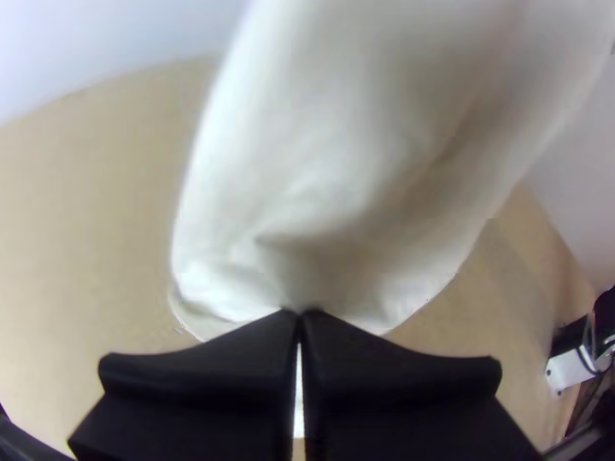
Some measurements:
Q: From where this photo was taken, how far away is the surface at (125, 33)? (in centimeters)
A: Approx. 35.6 centimeters
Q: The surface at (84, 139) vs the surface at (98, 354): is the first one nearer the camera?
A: Nope
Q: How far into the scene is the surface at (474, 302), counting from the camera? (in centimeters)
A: Approx. 26.6 centimeters
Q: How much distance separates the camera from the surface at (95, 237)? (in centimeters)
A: Approx. 19.9 centimeters
